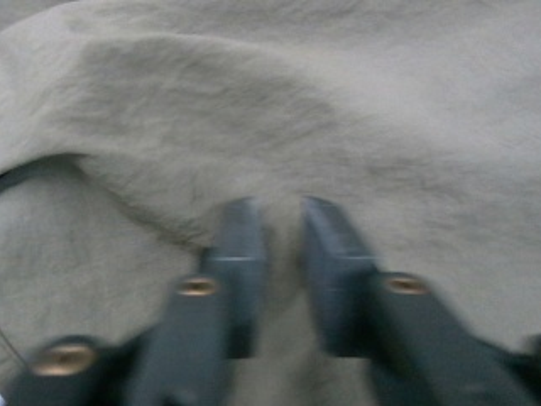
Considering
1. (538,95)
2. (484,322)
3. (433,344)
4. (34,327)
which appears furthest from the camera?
(538,95)

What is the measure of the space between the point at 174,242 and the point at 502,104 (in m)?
0.121

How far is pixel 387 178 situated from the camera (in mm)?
113

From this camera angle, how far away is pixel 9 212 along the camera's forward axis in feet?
0.309

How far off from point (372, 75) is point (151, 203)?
8.9 cm

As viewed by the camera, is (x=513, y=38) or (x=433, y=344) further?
(x=513, y=38)

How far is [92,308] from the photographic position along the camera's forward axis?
93 millimetres

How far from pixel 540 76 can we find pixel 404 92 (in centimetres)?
5.1

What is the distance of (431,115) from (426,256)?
0.155 ft

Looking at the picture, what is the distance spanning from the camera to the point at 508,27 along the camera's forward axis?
0.149 metres

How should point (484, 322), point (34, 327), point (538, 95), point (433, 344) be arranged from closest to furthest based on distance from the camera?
point (433, 344) → point (34, 327) → point (484, 322) → point (538, 95)

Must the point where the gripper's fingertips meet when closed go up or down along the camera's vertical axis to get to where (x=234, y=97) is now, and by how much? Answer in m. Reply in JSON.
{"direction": "up", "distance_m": 0.040}

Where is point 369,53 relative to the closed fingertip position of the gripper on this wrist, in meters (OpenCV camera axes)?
(0.034, -0.063, 0.024)

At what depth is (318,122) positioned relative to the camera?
0.113m

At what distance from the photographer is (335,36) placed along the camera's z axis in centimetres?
13.8

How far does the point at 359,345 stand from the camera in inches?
3.11

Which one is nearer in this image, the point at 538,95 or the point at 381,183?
the point at 381,183

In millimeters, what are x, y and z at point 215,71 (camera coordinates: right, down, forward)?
(-17, -40, 113)

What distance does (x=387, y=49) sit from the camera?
5.49 inches

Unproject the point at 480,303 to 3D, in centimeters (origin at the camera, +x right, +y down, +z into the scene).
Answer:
(6.3, 3.0, 11.3)

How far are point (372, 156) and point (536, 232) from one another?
0.174 feet

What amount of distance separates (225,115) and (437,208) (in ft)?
0.230

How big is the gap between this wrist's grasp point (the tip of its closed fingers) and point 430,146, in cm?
5.2

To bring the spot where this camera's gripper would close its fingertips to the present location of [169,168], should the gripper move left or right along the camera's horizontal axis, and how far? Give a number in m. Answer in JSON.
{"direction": "left", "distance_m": 0.031}

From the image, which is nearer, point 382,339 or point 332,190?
point 382,339

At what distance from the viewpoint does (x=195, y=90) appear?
11.2cm

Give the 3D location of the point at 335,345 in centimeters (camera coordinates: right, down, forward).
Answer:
(1.4, 3.1, 8.0)
